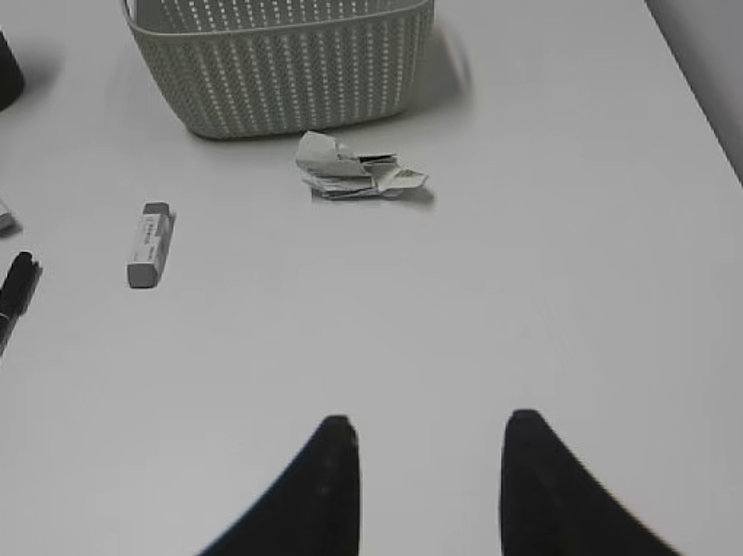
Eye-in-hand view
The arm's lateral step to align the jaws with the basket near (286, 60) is 89 mm to the left.
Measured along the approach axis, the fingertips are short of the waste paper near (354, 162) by 381 mm.
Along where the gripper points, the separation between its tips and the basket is 404 mm.
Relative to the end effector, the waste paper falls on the left.
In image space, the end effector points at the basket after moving up.
